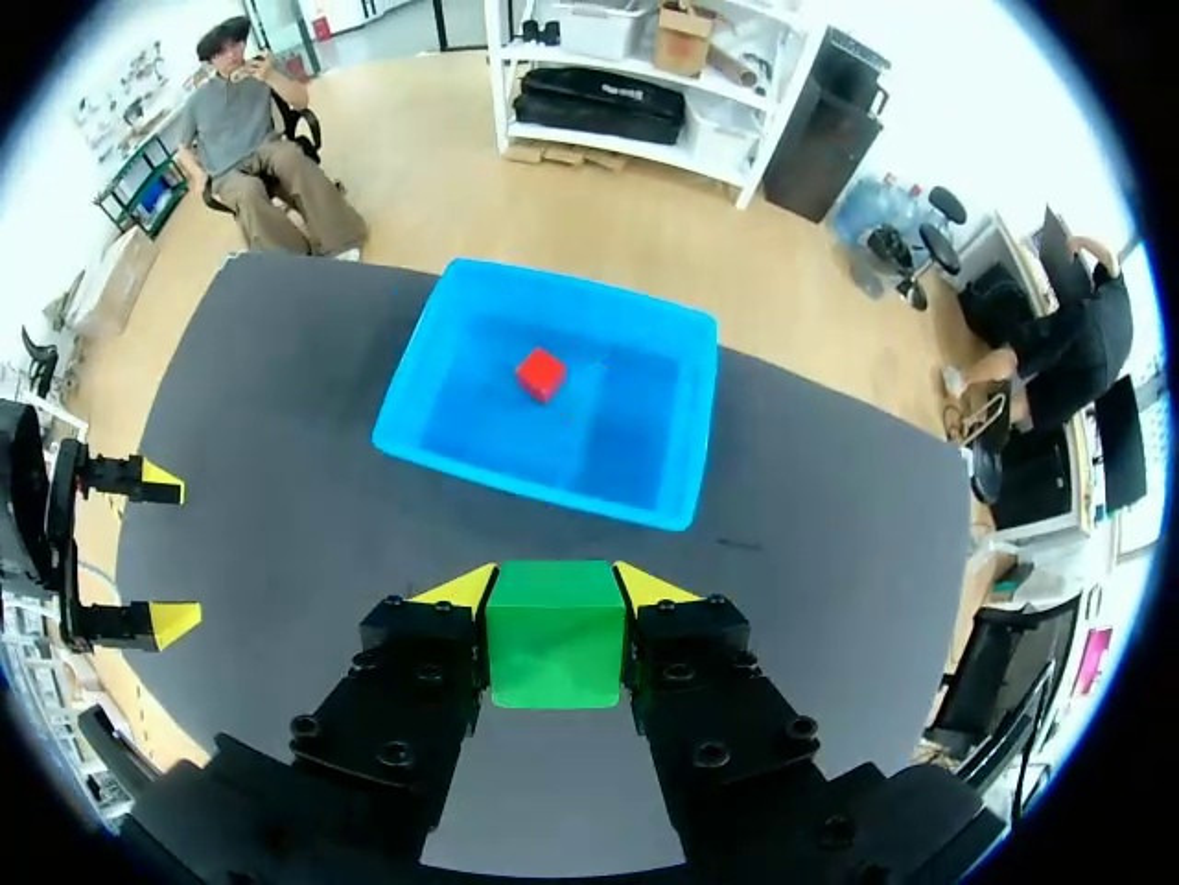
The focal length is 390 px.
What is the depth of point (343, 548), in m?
0.290
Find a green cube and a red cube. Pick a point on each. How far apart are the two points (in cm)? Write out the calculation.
Green cube: pixel (553, 637), depth ≈ 8.7 cm
Red cube: pixel (542, 371), depth ≈ 30.8 cm
Offset across the image ≈ 9.9 cm
Depth offset = 30.8 - 8.7 = 22.1 cm
Total distance = √(offset across the image² + depth offset²) = √(9.9² + 22.1²) = 24.2 cm
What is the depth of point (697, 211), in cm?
137.1
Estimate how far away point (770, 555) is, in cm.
30.3
